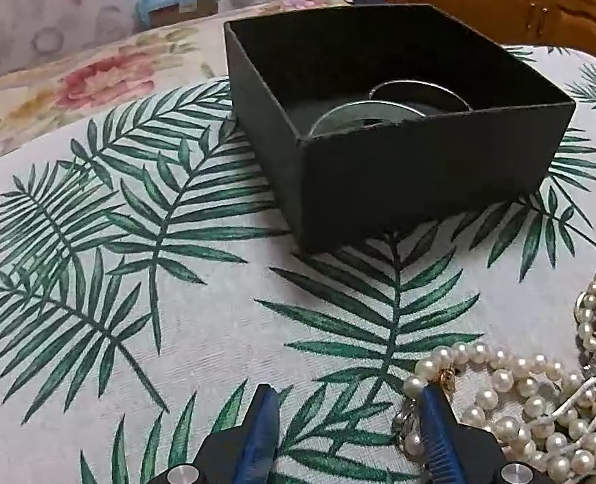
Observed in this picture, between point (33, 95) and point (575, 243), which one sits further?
point (33, 95)

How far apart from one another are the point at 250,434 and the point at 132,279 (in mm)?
95

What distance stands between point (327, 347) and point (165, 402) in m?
0.06

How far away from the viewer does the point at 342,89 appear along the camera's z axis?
9.65 inches

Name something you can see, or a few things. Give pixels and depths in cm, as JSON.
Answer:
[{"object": "black open box", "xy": [406, 132], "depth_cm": 13.2}]

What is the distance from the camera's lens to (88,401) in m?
0.13

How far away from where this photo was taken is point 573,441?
104 mm

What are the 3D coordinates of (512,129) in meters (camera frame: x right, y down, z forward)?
(0.082, -0.046, 0.147)

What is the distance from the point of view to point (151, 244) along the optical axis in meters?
0.18

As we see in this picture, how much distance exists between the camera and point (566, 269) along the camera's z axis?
159 mm

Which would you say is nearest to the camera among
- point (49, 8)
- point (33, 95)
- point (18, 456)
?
point (18, 456)

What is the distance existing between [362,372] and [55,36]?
207.1cm

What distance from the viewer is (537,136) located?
156mm

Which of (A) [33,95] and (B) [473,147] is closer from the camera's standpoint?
(B) [473,147]

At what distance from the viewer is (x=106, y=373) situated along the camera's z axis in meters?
0.14

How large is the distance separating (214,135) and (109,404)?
15.1 centimetres

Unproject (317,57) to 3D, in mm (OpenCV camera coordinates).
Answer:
(9, -107, 229)

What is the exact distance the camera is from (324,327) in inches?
5.78
